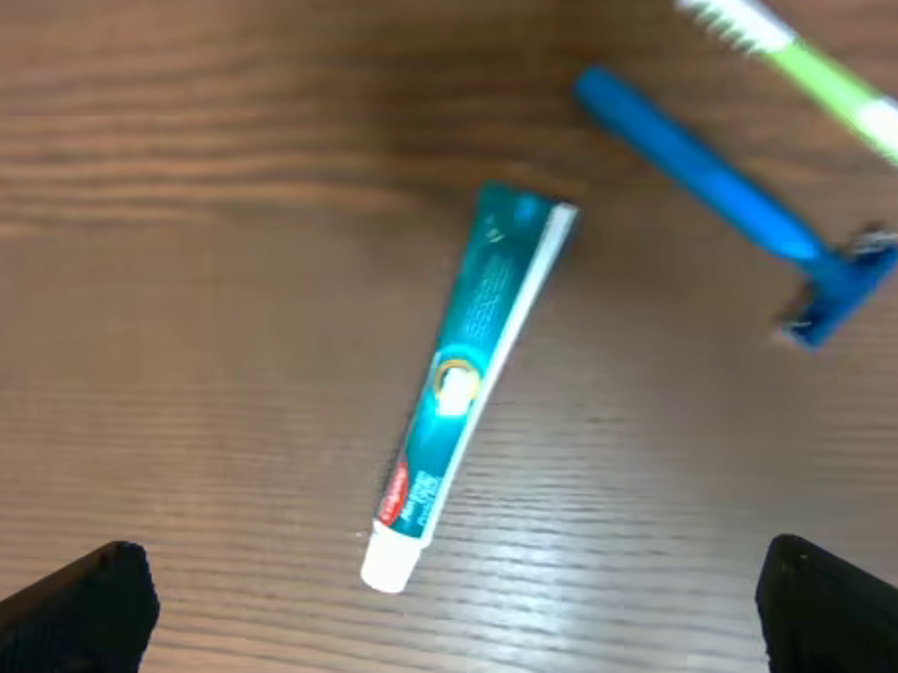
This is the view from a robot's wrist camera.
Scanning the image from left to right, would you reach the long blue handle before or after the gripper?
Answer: After
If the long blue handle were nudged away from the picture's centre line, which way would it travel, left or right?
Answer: Right
